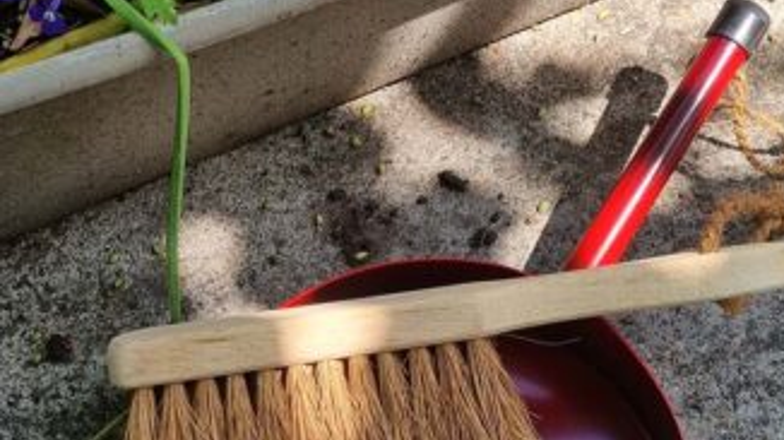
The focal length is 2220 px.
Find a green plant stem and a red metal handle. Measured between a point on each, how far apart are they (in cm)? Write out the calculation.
Green plant stem: pixel (183, 94), depth: about 88.2 cm
Red metal handle: pixel (672, 133), depth: about 94.3 cm
Offset in the image plane: about 19.9 cm
Depth offset = 94.3 - 88.2 = 6.1 cm
Distance = sqrt(offset in the image plane^2 + depth offset^2) = sqrt(19.9^2 + 6.1^2) = 20.8 cm
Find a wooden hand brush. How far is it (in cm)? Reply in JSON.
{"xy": [359, 407], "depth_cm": 88.4}
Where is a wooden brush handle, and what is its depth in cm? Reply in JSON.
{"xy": [441, 313], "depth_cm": 88.0}
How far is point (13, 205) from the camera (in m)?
0.967
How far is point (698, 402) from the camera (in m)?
0.983
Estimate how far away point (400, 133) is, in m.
1.042
